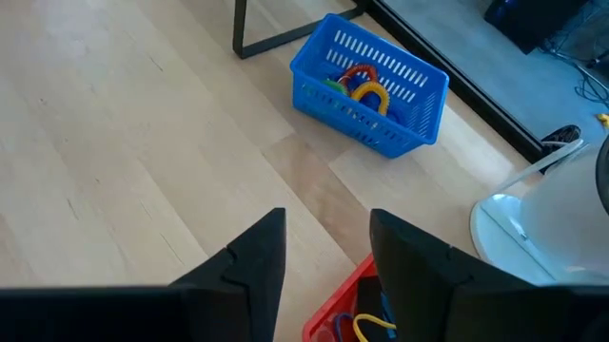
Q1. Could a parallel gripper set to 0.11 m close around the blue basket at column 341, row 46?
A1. No

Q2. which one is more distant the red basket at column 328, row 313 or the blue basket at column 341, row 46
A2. The blue basket

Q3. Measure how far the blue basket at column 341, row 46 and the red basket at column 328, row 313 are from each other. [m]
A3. About 0.287 m

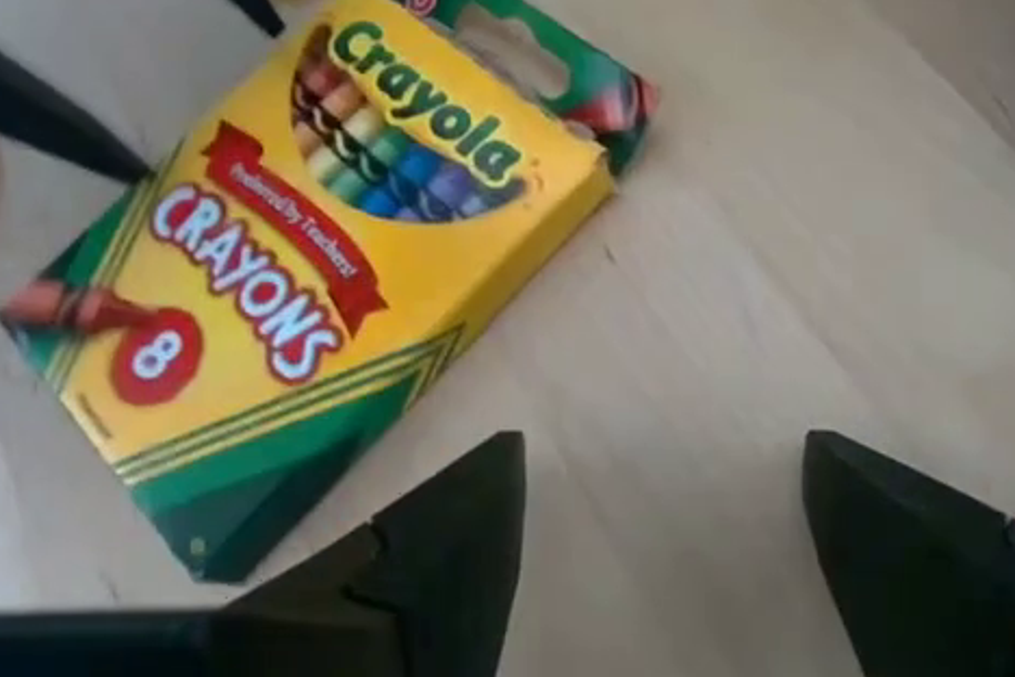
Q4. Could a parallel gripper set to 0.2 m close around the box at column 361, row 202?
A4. Yes

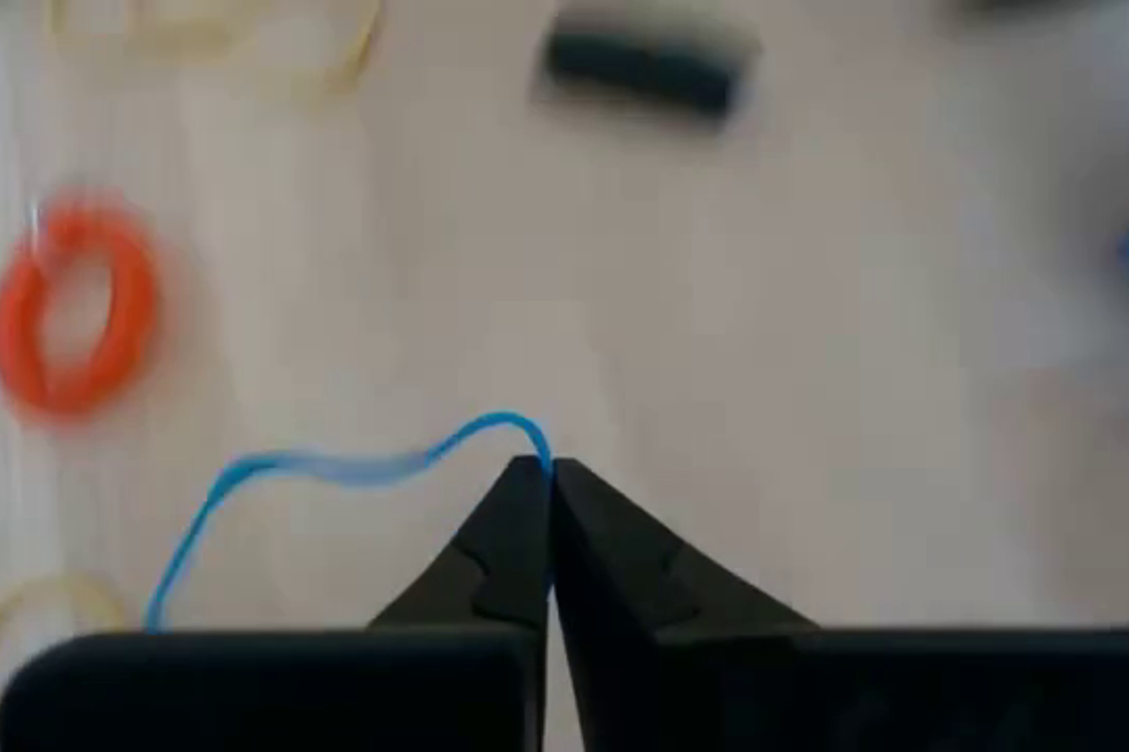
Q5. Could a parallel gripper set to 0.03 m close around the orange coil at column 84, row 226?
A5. No

